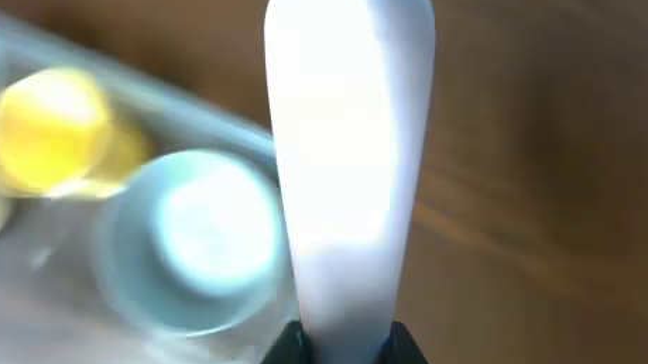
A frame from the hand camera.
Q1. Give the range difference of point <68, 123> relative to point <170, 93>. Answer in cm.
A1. around -8.5 centimetres

